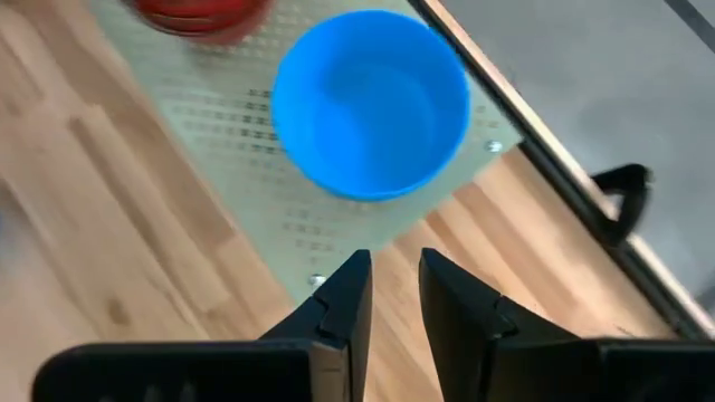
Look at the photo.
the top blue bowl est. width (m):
0.117
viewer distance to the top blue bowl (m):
0.260
